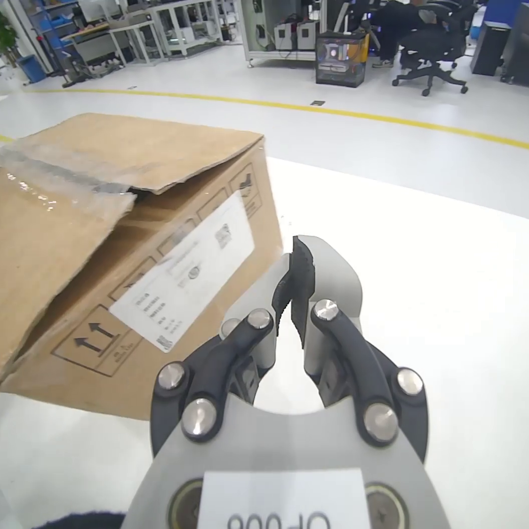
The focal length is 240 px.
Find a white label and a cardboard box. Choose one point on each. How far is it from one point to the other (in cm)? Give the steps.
White label: at (174, 292), depth ≈ 18.4 cm
Cardboard box: at (69, 237), depth ≈ 13.6 cm
Offset across the image ≈ 5.6 cm
Depth offset = 18.4 - 13.6 = 4.8 cm
Straight-line distance = √(offset across the image² + depth offset²) = √(5.6² + 4.8²) = 7.4 cm
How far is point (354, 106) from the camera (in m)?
2.04
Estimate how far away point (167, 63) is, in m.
3.49
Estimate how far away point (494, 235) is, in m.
0.32
